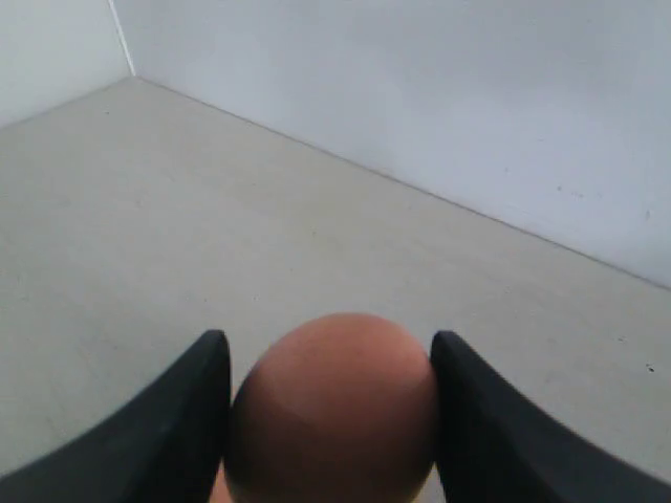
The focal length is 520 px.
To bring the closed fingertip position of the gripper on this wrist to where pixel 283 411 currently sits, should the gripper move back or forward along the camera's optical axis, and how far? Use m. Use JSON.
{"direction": "back", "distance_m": 0.028}

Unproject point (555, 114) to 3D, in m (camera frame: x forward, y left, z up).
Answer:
(0.331, -0.140, 0.073)

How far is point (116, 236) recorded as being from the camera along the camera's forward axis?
0.418m

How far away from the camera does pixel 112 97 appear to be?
2.102 feet

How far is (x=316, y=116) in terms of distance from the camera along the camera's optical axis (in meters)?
0.486

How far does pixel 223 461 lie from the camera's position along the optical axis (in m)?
0.102

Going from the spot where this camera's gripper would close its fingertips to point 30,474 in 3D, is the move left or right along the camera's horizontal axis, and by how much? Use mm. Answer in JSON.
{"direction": "left", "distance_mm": 37}

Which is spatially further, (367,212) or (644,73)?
(367,212)

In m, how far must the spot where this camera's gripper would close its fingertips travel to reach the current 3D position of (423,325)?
0.212

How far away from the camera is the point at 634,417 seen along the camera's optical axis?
0.265 m

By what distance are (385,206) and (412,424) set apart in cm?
33.7

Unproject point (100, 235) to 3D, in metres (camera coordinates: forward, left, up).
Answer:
(0.420, 0.189, -0.004)

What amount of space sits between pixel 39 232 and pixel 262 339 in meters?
0.235

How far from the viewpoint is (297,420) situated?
9.0 centimetres

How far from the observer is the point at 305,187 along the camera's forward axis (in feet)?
1.499

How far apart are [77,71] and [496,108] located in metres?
0.511

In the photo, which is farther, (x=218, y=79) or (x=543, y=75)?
(x=218, y=79)

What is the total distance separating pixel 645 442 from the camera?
25.5cm

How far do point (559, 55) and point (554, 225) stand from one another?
0.122m

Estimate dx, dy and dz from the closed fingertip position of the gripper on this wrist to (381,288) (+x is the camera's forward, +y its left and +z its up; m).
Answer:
(0.231, -0.033, -0.008)

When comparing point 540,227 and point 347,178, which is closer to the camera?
point 540,227

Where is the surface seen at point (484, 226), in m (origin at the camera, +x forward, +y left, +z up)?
(0.395, -0.115, 0.002)

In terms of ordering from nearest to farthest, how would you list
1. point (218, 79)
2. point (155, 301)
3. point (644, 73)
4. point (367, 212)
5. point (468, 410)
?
point (468, 410) → point (644, 73) → point (155, 301) → point (367, 212) → point (218, 79)

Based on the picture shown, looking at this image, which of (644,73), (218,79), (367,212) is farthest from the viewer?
(218,79)

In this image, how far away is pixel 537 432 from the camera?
0.255 ft

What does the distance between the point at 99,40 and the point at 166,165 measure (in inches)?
9.63

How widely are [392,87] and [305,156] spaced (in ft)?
0.408
